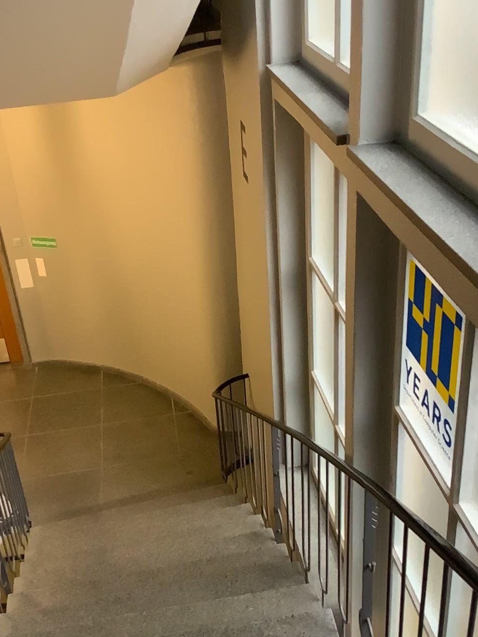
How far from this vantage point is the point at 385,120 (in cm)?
287

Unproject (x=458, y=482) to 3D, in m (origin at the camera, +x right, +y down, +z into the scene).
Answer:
(0.82, 0.61, 2.85)

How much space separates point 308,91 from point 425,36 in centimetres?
102

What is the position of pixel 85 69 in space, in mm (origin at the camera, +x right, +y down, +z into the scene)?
(-842, -1364, 4310)

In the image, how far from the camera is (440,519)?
3010mm

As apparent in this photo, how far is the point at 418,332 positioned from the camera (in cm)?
292

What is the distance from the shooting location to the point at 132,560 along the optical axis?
15.1 ft

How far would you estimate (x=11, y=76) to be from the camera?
14.0ft

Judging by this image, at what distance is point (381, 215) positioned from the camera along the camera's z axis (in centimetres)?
260

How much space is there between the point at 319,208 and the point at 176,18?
1.34m

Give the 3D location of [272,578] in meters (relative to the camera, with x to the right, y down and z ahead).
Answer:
(0.18, 1.40, 4.15)

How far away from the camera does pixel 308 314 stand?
4.95 m

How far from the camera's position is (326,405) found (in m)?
4.95

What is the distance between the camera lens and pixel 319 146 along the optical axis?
135 inches
